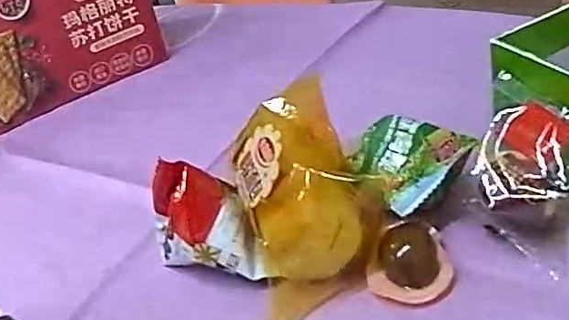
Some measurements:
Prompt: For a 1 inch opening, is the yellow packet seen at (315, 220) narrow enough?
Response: nope

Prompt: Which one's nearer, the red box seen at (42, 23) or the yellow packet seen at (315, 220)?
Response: the yellow packet

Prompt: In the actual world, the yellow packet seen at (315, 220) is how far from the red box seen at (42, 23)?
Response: 34.2 centimetres

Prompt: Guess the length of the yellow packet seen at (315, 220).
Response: 9.4 centimetres

